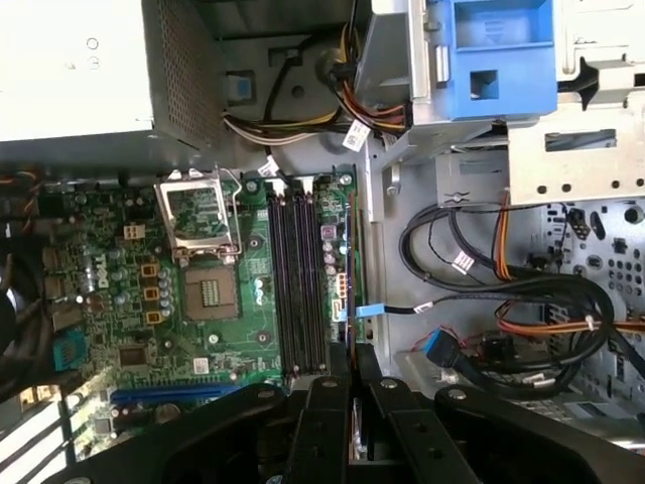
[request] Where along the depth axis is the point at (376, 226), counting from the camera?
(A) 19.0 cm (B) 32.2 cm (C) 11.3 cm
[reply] B
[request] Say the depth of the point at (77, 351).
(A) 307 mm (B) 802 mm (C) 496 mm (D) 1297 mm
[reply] A
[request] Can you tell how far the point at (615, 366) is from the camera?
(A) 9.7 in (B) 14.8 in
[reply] A
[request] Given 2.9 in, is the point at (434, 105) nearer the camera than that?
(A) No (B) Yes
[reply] A
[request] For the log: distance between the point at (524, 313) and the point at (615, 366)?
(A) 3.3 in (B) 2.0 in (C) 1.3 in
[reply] A
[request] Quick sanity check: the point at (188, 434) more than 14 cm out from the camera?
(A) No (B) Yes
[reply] A
